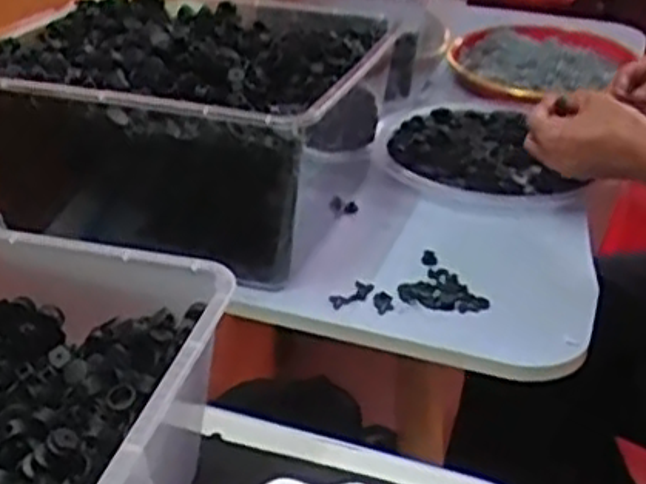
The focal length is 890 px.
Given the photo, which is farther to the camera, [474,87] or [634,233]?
[474,87]

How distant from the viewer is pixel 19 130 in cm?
65.9

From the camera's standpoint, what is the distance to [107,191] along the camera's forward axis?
67.9cm

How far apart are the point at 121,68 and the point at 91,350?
0.259 meters

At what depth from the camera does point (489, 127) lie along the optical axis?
0.934 meters

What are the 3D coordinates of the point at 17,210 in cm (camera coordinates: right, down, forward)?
(-24.8, -2.6, 71.2)

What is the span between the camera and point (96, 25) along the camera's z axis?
0.787m

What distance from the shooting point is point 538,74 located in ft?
3.531

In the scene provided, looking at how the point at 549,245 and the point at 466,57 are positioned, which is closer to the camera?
the point at 549,245

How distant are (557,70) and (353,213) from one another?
0.460 meters

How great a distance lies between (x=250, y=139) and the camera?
0.605m

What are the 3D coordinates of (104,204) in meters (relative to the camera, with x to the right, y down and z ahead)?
(-0.171, -0.029, 0.686)

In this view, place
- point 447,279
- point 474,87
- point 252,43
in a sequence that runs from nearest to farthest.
point 447,279
point 252,43
point 474,87

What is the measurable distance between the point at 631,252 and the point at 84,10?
619mm

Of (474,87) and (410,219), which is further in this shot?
(474,87)

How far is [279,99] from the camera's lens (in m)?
0.684

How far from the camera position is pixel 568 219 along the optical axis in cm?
76.4

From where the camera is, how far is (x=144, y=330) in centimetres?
51.7

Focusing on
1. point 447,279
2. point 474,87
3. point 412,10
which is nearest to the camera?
point 447,279

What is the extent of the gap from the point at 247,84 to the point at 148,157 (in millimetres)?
119

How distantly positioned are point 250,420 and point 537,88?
0.587m

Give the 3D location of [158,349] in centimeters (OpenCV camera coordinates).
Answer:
(-9.4, 6.1, 50.4)

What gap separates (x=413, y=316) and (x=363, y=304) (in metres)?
0.039
